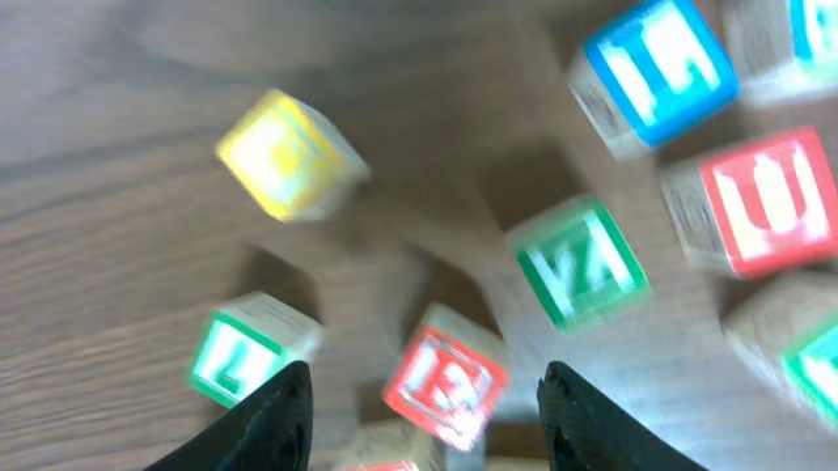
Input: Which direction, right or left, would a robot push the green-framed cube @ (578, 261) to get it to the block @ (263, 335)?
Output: left
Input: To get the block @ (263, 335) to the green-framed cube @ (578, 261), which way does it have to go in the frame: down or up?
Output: up
